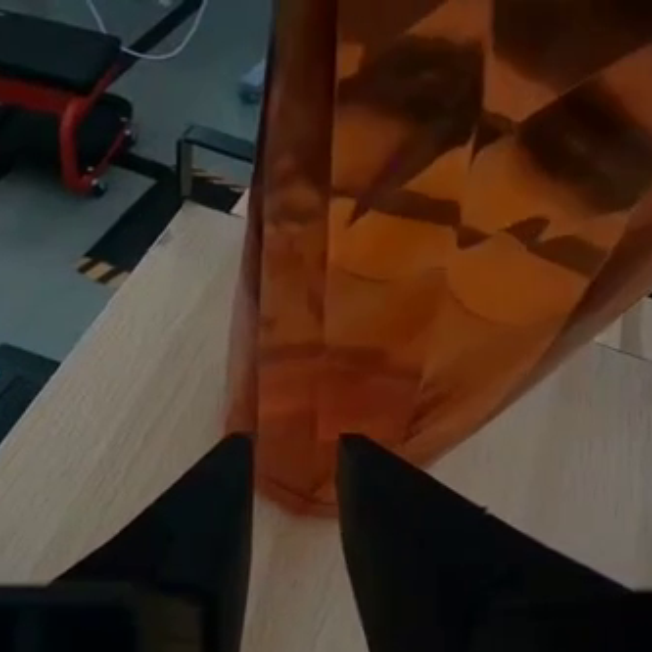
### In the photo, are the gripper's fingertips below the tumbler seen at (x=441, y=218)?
Yes

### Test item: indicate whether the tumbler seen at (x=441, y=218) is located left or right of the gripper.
Right

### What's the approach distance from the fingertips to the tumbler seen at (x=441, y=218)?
0.5 in

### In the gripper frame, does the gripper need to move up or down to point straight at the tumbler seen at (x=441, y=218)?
Up

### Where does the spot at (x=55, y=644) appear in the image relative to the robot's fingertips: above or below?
Below

